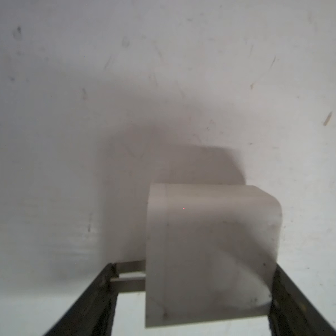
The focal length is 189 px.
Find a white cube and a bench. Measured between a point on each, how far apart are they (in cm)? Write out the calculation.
White cube: pixel (211, 255), depth: about 7.4 cm
Bench: pixel (35, 87), depth: about 8.2 cm
Offset in the image plane: about 10.0 cm
Depth offset = 8.2 - 7.4 = 0.8 cm
Total distance = sqrt(offset in the image plane^2 + depth offset^2) = sqrt(10.0^2 + 0.8^2) = 10.0 cm
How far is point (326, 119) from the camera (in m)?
0.11
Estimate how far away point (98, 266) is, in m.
0.10
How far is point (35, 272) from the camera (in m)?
0.10
